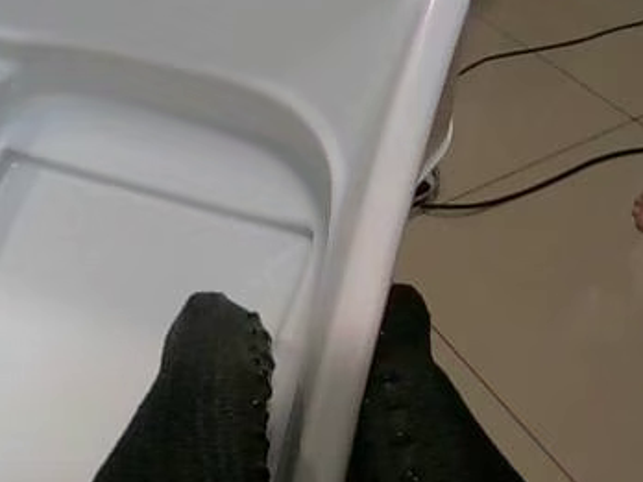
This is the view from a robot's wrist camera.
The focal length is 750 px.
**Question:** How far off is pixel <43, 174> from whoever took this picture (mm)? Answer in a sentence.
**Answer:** From the lens, pixel <43, 174> is about 140 mm away.

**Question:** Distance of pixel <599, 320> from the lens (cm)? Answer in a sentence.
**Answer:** The camera sees pixel <599, 320> at a depth of 99.1 cm.

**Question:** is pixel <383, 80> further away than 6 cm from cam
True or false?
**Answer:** True.

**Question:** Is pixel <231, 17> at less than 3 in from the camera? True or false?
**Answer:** False.

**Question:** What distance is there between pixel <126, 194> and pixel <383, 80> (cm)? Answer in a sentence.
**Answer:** The distance of pixel <126, 194> from pixel <383, 80> is about 5.3 cm.

